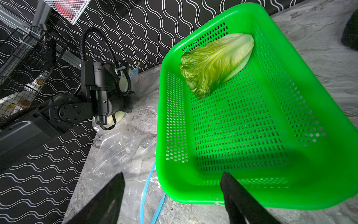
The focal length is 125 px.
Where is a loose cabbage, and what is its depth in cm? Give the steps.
Pixel: (214, 61)
Edge pixels: (185, 80), (252, 36)
Size in the image = sqrt((252 - 185)^2 + (80 - 36)^2) = 80 px
Actual size ≈ 17.2 cm
Depth = focal length * actual size / size in the image = 125 * 17.2 / 80 = 26.9 cm
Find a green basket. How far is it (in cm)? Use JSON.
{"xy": [193, 195], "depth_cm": 18.1}
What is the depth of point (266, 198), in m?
0.145
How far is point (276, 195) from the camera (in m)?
0.141
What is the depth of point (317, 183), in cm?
14.0
